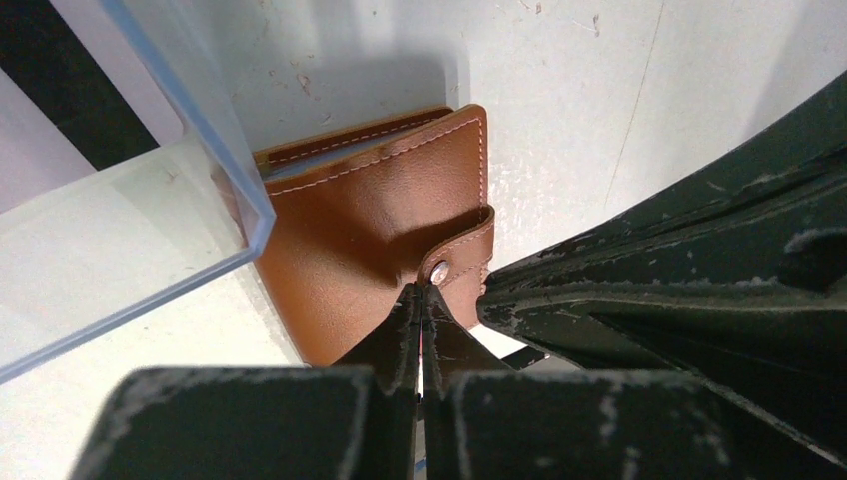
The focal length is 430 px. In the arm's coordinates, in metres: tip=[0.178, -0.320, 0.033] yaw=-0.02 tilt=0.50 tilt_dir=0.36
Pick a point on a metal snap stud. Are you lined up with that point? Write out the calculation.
Metal snap stud: pixel (442, 269)
Where the gripper would land: (394, 254)
Offset right in the image ≈ 0.010 m
Offset up in the image ≈ 0.005 m (measured parallel to the ground, though from here the point appears below the landing spot)
Image right, in the arm's axes = (cos(yaw), sin(yaw)) = (cos(-0.02), sin(-0.02)) = (1.000, -0.020)
Image up, in the arm's axes = (-sin(yaw), cos(yaw)) = (0.020, 1.000)
Move = offset right × image right + offset up × image up = 0.010 × (1.000, -0.020) + 0.005 × (0.020, 1.000) = (0.010, 0.005) m
Target = tip + move = (0.178, -0.320) + (0.010, 0.005) = (0.188, -0.315) m
Length of the move = √(0.010² + 0.005²) = 0.011 m
Lined up (within 0.02 m)? 0.011 < 0.02, so yes
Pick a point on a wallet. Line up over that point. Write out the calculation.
Wallet: pixel (378, 185)
Where the gripper would land: (394, 254)
Offset right in the image ≈ -0.010 m
Offset up in the image ≈ 0.042 m
Image right, in the arm's axes = (cos(yaw), sin(yaw)) = (cos(-0.02), sin(-0.02)) = (1.000, -0.020)
Image up, in the arm's axes = (-sin(yaw), cos(yaw)) = (0.020, 1.000)
Move = offset right × image right + offset up × image up = -0.010 × (1.000, -0.020) + 0.042 × (0.020, 1.000) = (-0.009, 0.042) m
Target = tip + move = (0.178, -0.320) + (-0.009, 0.042) = (0.169, -0.278) m
Length of the move = √((-0.009)² + 0.042²) = 0.043 m
Lined up to begin with (within 0.02 m)? 0.043 ≥ 0.02, so no
